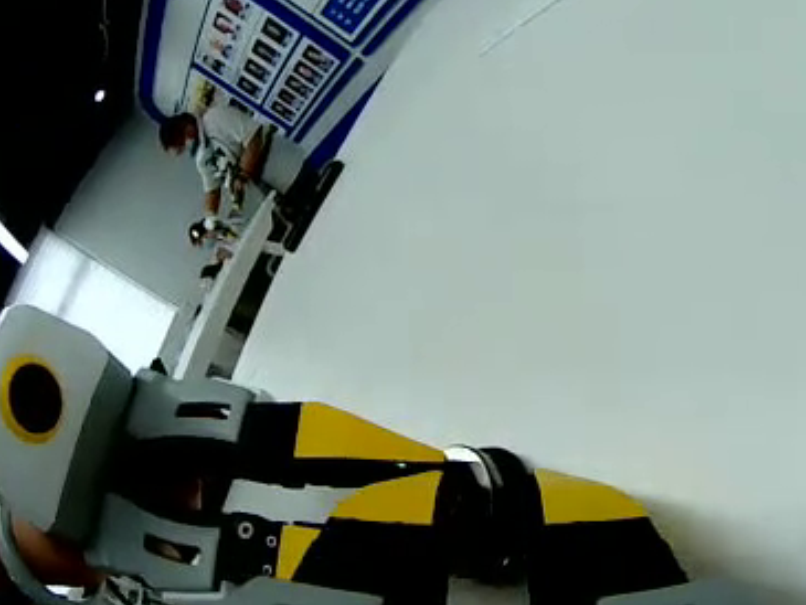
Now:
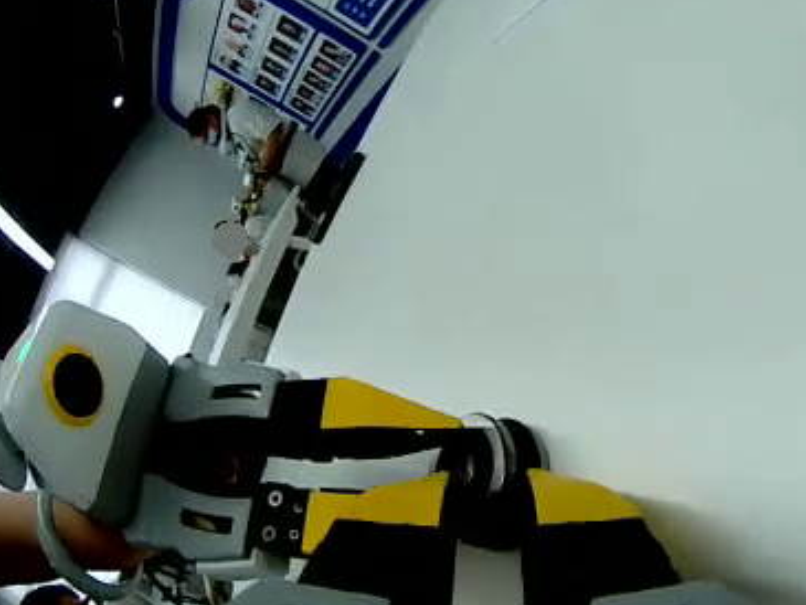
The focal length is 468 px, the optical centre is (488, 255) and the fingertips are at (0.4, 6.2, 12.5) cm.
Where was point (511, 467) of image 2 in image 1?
[498, 499]
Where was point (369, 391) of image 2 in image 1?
[347, 419]
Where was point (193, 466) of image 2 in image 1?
[157, 489]
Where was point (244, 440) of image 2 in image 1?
[210, 465]
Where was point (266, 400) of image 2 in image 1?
[234, 422]
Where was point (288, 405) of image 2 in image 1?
[258, 429]
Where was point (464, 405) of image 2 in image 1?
[445, 435]
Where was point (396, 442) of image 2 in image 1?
[375, 472]
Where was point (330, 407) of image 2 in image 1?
[304, 434]
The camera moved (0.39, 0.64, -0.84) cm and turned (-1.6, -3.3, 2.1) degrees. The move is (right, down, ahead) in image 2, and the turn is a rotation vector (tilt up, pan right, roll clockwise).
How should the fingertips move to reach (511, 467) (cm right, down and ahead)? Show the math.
Same point in image 1: (498, 499)
Lens distortion: too large to triangulate
Depth by eye ≈ 12.0 cm
Right of the camera ≈ 0.7 cm
Down from the camera ≈ 5.9 cm
Offset = (right, down, depth) − fingertips = (0.7, 5.9, 12.0) − (0.4, 6.2, 12.5) = (0.3, -0.3, -0.5) cm
Would the fingertips close on that exact spot? yes
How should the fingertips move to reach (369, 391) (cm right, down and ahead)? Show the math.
Same point in image 1: (347, 419)
Lens distortion: too large to triangulate
Depth by eye ≈ 14.6 cm
Right of the camera ≈ -3.9 cm
Down from the camera ≈ 4.5 cm
Offset = (right, down, depth) − fingertips = (-3.9, 4.5, 14.6) − (0.4, 6.2, 12.5) = (-4.3, -1.7, 2.1) cm
Would the fingertips close on that exact spot? no
